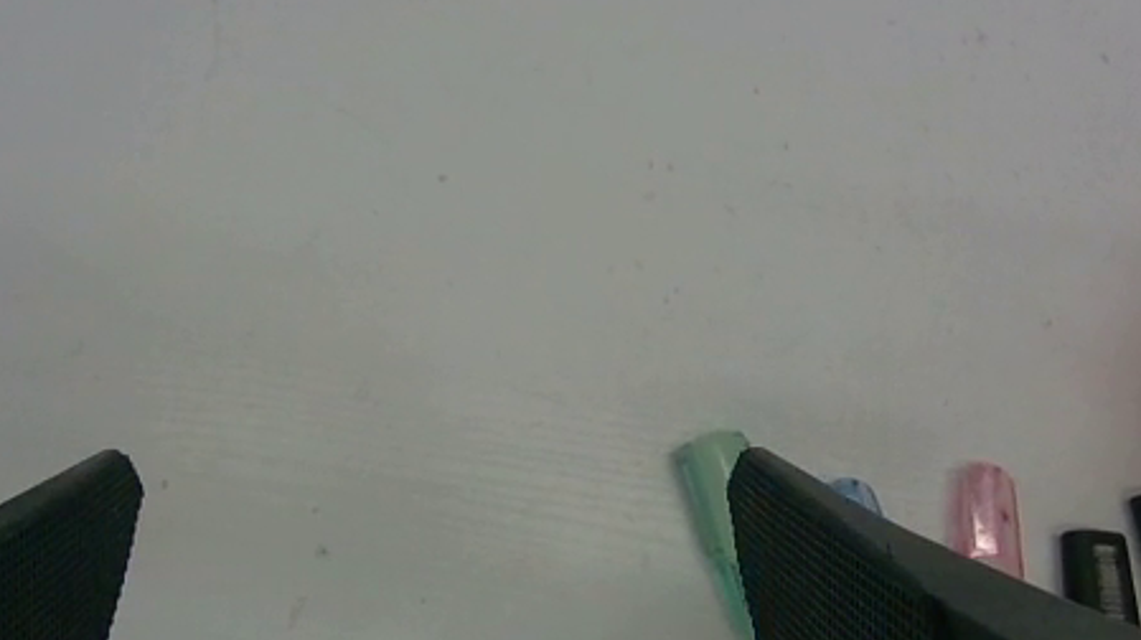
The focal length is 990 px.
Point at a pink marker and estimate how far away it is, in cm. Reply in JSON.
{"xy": [982, 501], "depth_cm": 37.4}
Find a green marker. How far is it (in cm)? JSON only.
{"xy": [705, 463], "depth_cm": 36.6}
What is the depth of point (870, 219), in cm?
41.4
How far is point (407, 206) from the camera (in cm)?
39.5
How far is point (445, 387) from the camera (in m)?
0.377
